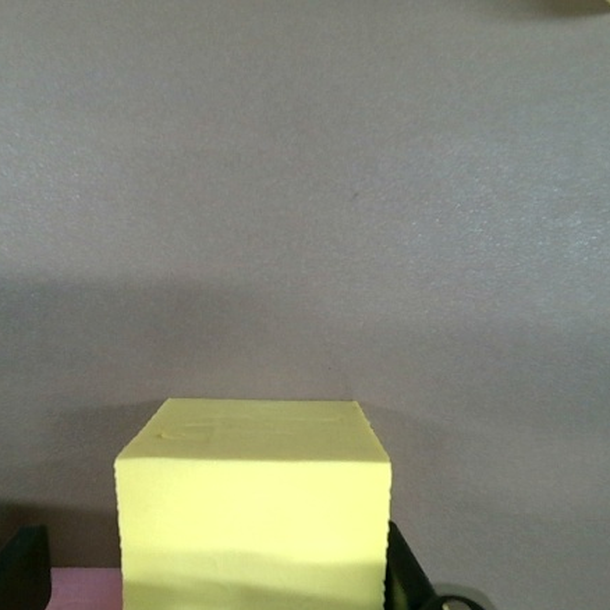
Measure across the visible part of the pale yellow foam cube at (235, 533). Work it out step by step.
Actual size ≈ 6.0 cm
Endpoints: (119, 533), (387, 533)
Size in pixels = 387 − 119 = 268 px
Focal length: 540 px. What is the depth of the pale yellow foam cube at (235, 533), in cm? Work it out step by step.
Distance from the camera = focal length × actual size ÷ size in pixels = 540 × 6.0 ÷ 268 = 12.1 cm
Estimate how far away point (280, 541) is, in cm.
11.8
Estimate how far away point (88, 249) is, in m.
0.174
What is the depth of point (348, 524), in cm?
11.7
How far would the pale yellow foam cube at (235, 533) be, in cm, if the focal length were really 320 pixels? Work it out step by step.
Distance from the camera = focal length × actual size ÷ size in pixels = 320 × 6.0 ÷ 268 = 7.2 cm
